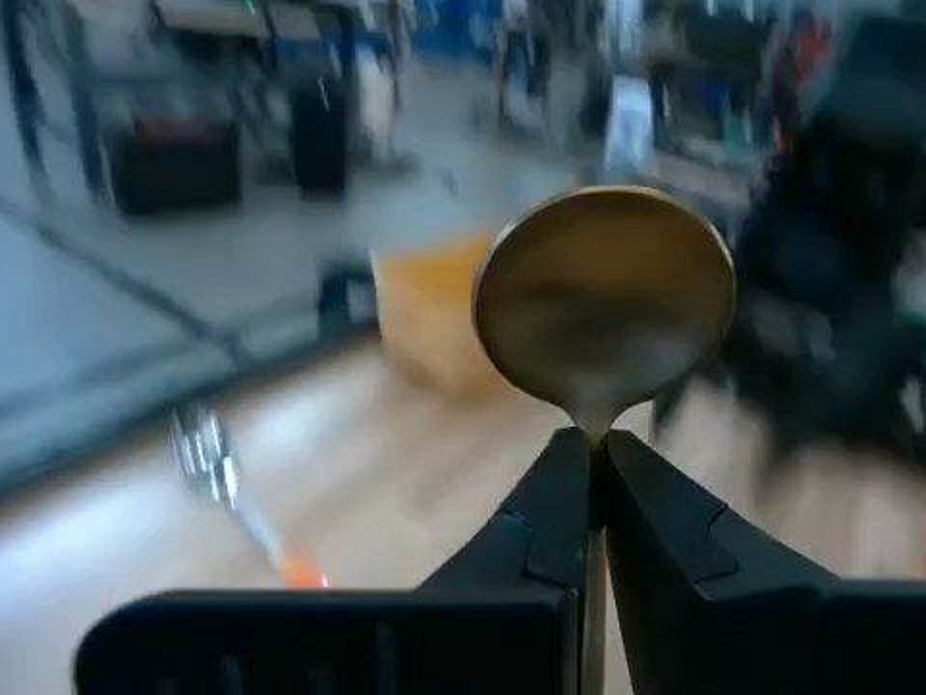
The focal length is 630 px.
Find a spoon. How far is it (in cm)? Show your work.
Location: (602, 288)
Edges: (519, 387), (684, 206)
Span in the image = √((684 − 519)² + (387 − 206)²) = 245 px
Physical span ≈ 4.2 cm
Depth = focal length × physical span / span in the image = 630 × 4.2 / 245 = 10.8 cm
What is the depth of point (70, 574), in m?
0.32
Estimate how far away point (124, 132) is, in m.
2.54
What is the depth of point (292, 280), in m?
2.52
